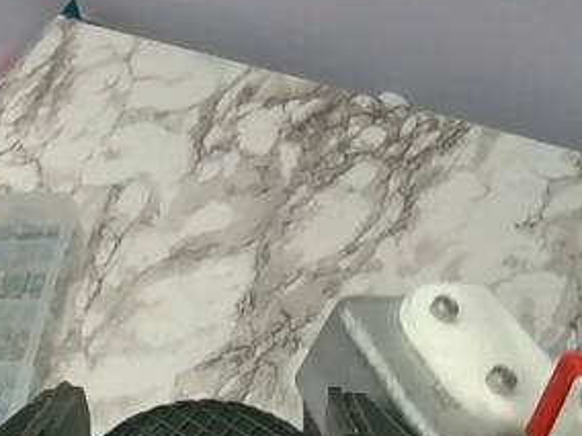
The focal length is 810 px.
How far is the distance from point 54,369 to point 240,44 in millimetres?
382

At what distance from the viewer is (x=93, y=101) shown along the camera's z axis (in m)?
0.759

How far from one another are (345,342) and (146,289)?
1.548 ft

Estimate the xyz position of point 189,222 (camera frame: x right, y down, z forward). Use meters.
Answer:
(-0.083, 0.004, 0.654)

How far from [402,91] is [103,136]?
272 millimetres

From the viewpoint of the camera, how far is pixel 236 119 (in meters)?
0.722

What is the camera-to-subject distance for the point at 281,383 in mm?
553

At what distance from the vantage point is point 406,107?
711mm

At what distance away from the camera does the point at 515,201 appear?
63.3 cm

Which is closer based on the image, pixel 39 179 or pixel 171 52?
pixel 39 179

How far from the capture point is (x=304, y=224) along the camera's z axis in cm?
64.1

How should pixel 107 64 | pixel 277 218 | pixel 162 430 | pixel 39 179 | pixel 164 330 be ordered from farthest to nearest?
pixel 107 64, pixel 39 179, pixel 277 218, pixel 164 330, pixel 162 430

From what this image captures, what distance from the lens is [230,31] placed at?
2.615ft

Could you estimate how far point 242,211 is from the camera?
65.5 centimetres

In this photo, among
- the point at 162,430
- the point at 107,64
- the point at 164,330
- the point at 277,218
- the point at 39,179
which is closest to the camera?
the point at 162,430

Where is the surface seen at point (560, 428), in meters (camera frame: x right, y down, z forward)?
(0.045, 0.035, 0.134)

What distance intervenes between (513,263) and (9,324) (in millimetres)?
370

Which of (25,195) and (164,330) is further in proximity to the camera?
(25,195)

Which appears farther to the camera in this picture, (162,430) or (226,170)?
(226,170)

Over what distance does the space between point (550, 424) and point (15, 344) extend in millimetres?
482

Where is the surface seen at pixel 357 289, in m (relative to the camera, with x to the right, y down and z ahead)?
(0.049, 0.054, 0.596)

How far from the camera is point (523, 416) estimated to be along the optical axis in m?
0.142

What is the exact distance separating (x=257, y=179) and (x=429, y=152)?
143 millimetres
